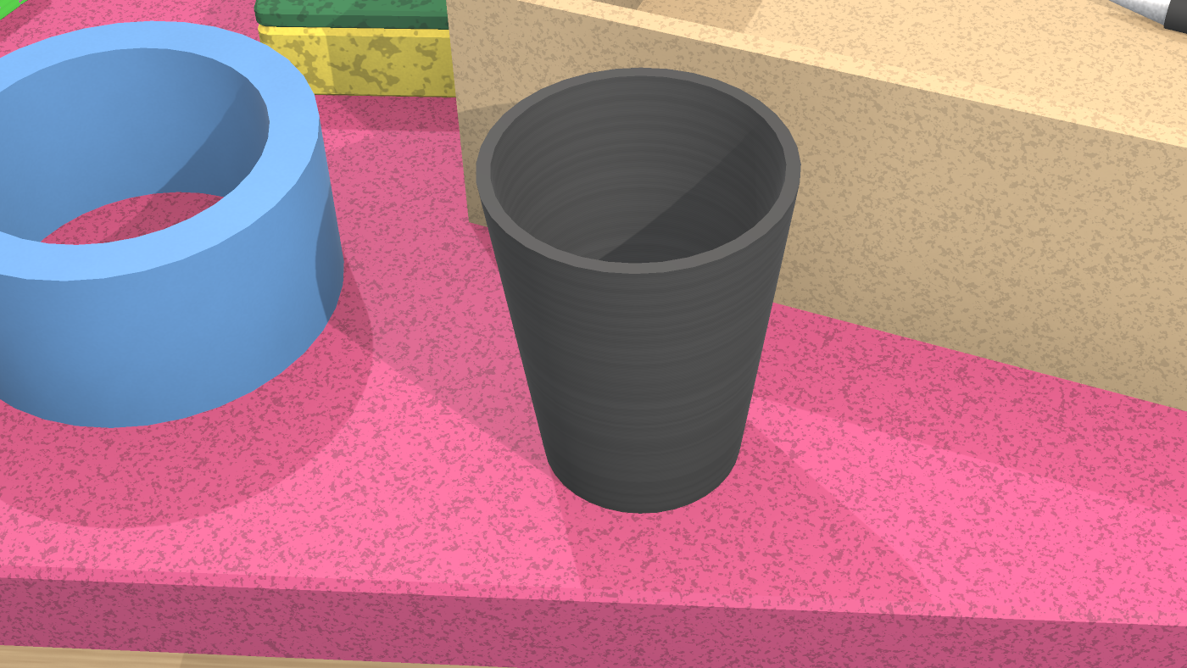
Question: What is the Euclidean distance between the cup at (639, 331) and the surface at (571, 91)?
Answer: 6.1 cm or so.

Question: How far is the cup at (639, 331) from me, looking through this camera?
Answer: I'd estimate 35.8 cm.

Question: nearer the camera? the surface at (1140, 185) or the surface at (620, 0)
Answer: That would be the surface at (1140, 185).

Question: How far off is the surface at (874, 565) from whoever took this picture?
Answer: Estimated at 39.7 cm.

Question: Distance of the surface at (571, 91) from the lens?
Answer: Approximately 38.8 cm.

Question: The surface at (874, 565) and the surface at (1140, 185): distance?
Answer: About 10.1 cm apart.

